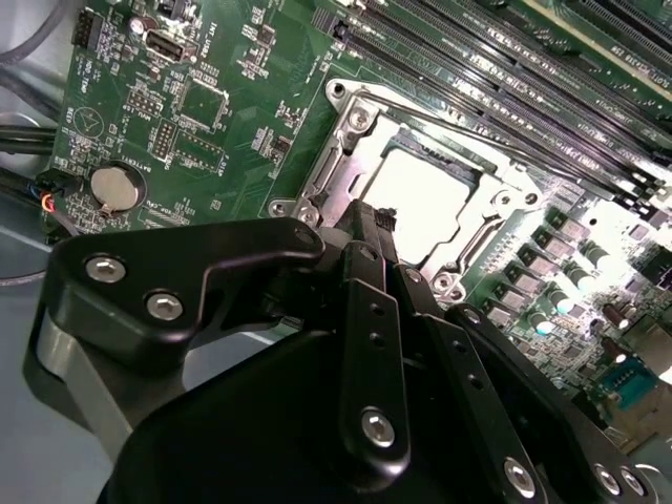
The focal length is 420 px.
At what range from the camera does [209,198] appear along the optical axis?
0.598 feet

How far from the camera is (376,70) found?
0.156m

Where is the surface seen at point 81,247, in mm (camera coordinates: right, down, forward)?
(-45, 0, 73)

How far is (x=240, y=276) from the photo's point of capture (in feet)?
0.307

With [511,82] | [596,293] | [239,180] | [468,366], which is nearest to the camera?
[468,366]

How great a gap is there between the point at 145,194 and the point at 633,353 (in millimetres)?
251

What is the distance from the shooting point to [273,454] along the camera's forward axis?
0.061 metres

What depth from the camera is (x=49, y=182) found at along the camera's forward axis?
166mm

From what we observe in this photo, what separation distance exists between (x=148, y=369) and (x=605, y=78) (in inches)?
7.05

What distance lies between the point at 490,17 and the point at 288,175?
96mm

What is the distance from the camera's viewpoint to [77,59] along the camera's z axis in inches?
6.21

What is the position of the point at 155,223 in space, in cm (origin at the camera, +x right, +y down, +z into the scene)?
(-8.1, -1.2, 18.8)

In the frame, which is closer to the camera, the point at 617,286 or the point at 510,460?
the point at 510,460

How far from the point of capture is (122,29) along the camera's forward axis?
0.500ft

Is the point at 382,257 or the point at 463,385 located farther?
the point at 382,257

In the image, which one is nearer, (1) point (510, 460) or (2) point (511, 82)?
(1) point (510, 460)

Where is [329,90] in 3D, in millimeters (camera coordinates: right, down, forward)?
(-2, -61, 159)

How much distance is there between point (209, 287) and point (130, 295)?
17mm

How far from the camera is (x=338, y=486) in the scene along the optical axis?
0.197 feet

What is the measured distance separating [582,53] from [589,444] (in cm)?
13.6

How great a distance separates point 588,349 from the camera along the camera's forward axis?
215 millimetres

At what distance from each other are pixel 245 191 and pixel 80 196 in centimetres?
7.5

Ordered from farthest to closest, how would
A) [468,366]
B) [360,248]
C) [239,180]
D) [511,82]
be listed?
1. [239,180]
2. [511,82]
3. [360,248]
4. [468,366]
